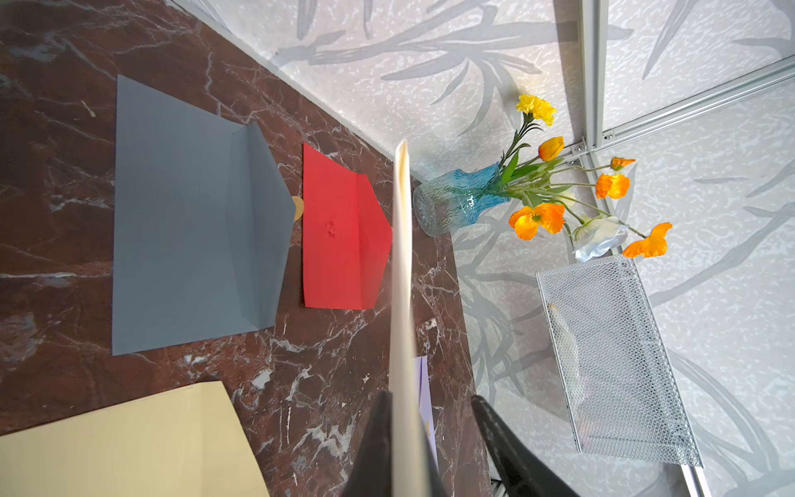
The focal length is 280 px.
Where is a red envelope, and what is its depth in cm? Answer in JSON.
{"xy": [346, 225], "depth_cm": 43.8}
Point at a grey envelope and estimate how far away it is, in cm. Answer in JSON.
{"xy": [205, 208], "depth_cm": 27.3}
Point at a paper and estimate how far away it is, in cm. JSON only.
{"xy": [164, 444], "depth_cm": 21.1}
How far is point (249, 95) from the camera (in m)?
0.347
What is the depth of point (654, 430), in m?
0.553
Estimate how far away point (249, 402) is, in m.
0.267
